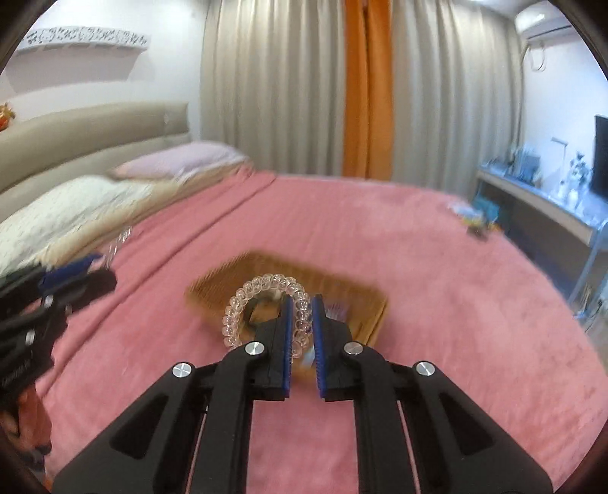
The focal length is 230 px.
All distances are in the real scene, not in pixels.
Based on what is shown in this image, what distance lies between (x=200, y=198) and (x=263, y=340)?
3.198 feet

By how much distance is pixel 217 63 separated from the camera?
165.1 centimetres

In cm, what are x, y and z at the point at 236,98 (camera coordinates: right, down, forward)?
(-61.9, -138.7, 180.5)

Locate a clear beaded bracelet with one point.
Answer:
(243, 300)

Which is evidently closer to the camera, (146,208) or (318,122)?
(146,208)

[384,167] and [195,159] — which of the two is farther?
[384,167]

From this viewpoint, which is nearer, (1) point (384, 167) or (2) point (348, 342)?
(2) point (348, 342)

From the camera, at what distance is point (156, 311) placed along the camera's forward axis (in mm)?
369

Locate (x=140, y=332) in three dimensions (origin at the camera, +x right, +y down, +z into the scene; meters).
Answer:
(-0.282, 0.148, 0.315)

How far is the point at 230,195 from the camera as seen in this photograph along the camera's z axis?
1004 millimetres

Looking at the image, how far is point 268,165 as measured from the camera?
6.668 feet

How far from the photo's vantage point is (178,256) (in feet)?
1.80

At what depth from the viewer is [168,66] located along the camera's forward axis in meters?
1.27

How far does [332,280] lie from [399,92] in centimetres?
194.6

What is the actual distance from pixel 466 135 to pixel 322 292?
6.868ft

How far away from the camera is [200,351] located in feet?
0.99

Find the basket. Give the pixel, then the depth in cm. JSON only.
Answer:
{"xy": [365, 300], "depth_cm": 35.5}

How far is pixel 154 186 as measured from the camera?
73.3 centimetres

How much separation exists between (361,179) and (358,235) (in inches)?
54.84
